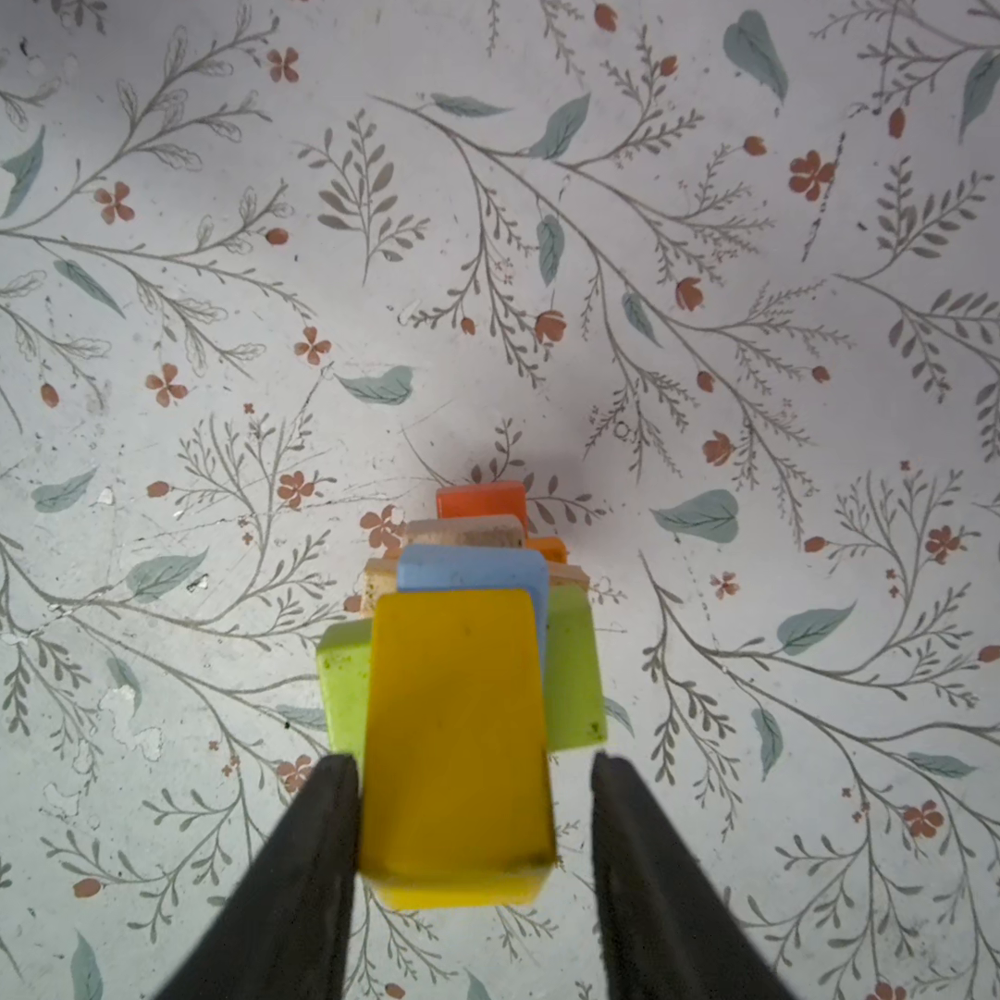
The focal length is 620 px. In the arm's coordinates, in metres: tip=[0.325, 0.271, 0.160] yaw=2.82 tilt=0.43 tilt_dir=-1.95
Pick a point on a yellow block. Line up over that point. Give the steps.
Yellow block: pixel (459, 810)
Going straight down, the gripper lands at: (468, 794)
Gap right in the picture ≈ -0.002 m
Gap up in the picture ≈ -0.001 m
Picture right, in the arm's axes = (cos(yaw), sin(yaw)) = (cos(2.82), sin(2.82)) = (-0.949, 0.316)
Picture up, in the arm's axes = (-sin(yaw), cos(yaw)) = (-0.316, -0.949)
Move = gap right * picture right + gap up * picture up = -0.002 * (-0.949, 0.316) + (-0.001) * (-0.316, -0.949) = (0.002, 0.000) m
Goal = tip + move = (0.325, 0.271) + (0.002, 0.000) = (0.327, 0.271) m
Distance to move = sqrt(0.002^2 + 0.000^2) = 0.002 m
Already lined up (within 0.02 m)? 0.002 < 0.02, so yes
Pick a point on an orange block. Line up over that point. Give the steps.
Orange block: pixel (509, 494)
Going straight down, the gripper lands at: (468, 794)
Gap right in the picture ≈ 0.016 m
Gap up in the picture ≈ 0.030 m
Picture right, in the arm's axes = (cos(yaw), sin(yaw)) = (cos(2.82), sin(2.82)) = (-0.949, 0.316)
Picture up, in the arm's axes = (-sin(yaw), cos(yaw)) = (-0.316, -0.949)
Move = gap right * picture right + gap up * picture up = 0.016 * (-0.949, 0.316) + 0.030 * (-0.316, -0.949) = (-0.025, -0.023) m
Goal = tip + move = (0.325, 0.271) + (-0.025, -0.023) = (0.300, 0.248) m
Distance to move = sqrt((-0.025)^2 + (-0.023)^2) = 0.034 m
Already lined up (within 0.02 m)? 0.034 >= 0.02, so no
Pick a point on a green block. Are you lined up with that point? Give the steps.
Green block: pixel (570, 672)
Going straight down, the gripper lands at: (468, 794)
Gap right in the picture ≈ 0.022 m
Gap up in the picture ≈ 0.002 m
Picture right, in the arm's axes = (cos(yaw), sin(yaw)) = (cos(2.82), sin(2.82)) = (-0.949, 0.316)
Picture up, in the arm's axes = (-sin(yaw), cos(yaw)) = (-0.316, -0.949)
Move = gap right * picture right + gap up * picture up = 0.022 * (-0.949, 0.316) + 0.002 * (-0.316, -0.949) = (-0.022, 0.005) m
Goal = tip + move = (0.325, 0.271) + (-0.022, 0.005) = (0.303, 0.276) m
Distance to move = sqrt((-0.022)^2 + 0.005^2) = 0.023 m
Lined up (within 0.02 m)? 0.023 >= 0.02, so no
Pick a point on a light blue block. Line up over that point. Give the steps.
Light blue block: pixel (435, 567)
Going straight down, the gripper lands at: (468, 794)
Gap right in the picture ≈ -0.006 m
Gap up in the picture ≈ 0.028 m
Picture right, in the arm's axes = (cos(yaw), sin(yaw)) = (cos(2.82), sin(2.82)) = (-0.949, 0.316)
Picture up, in the arm's axes = (-sin(yaw), cos(yaw)) = (-0.316, -0.949)
Move = gap right * picture right + gap up * picture up = -0.006 * (-0.949, 0.316) + 0.028 * (-0.316, -0.949) = (-0.003, -0.028) m
Goal = tip + move = (0.325, 0.271) + (-0.003, -0.028) = (0.322, 0.243) m
Distance to move = sqrt((-0.003)^2 + (-0.028)^2) = 0.028 m
Already lined up (within 0.02 m)? 0.028 >= 0.02, so no
